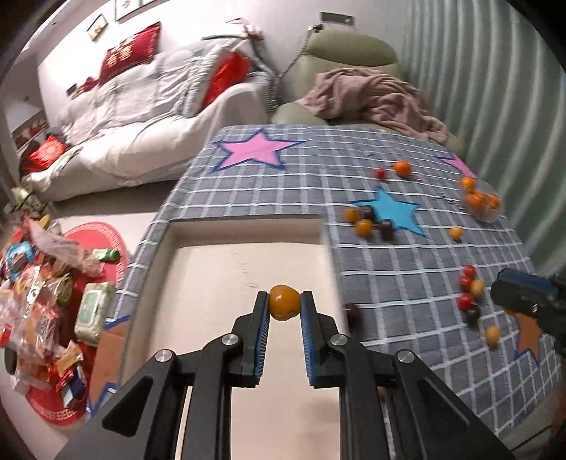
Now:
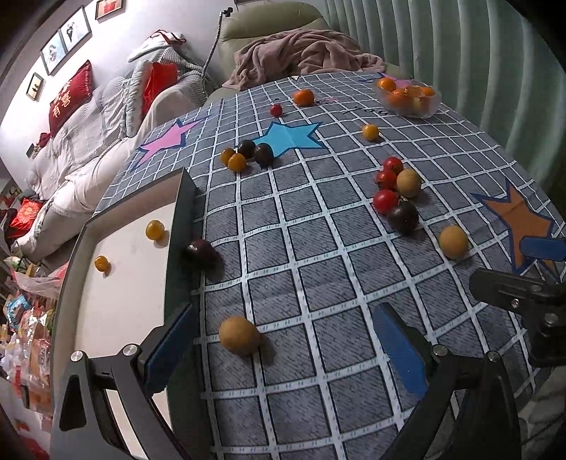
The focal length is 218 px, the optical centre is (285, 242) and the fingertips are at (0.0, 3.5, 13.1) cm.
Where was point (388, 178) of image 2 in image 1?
[468, 283]
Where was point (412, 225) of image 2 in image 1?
[477, 321]
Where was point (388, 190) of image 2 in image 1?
[467, 294]
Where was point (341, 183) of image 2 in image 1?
[439, 276]
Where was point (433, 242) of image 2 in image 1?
[482, 332]
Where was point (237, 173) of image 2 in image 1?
[361, 237]
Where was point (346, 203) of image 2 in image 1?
[442, 294]
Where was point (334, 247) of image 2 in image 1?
[435, 327]
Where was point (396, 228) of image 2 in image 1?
[466, 320]
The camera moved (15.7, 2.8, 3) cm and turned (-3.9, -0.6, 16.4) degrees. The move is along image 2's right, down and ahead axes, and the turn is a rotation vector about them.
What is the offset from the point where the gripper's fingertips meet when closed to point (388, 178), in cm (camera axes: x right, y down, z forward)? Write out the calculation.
In image 1: (468, 283)
Lens distortion: too large to triangulate
Depth ≈ 18.1 cm
Right of the camera ≈ 9.6 cm
Down from the camera ≈ -5.9 cm
Offset = (right, down, depth) − fingertips = (9.6, -5.9, 18.1) − (0.0, 3.5, 13.1) = (9.6, -9.4, 5.0) cm
Is that point where the fingertips would close? no
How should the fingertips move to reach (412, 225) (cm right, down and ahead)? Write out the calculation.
In image 1: (477, 321)
Lens distortion: too large to triangulate
Depth ≈ 14.9 cm
Right of the camera ≈ 9.9 cm
Down from the camera ≈ -1.3 cm
Offset = (right, down, depth) − fingertips = (9.9, -1.3, 14.9) − (0.0, 3.5, 13.1) = (9.9, -4.8, 1.8) cm
Is that point where the fingertips would close? no
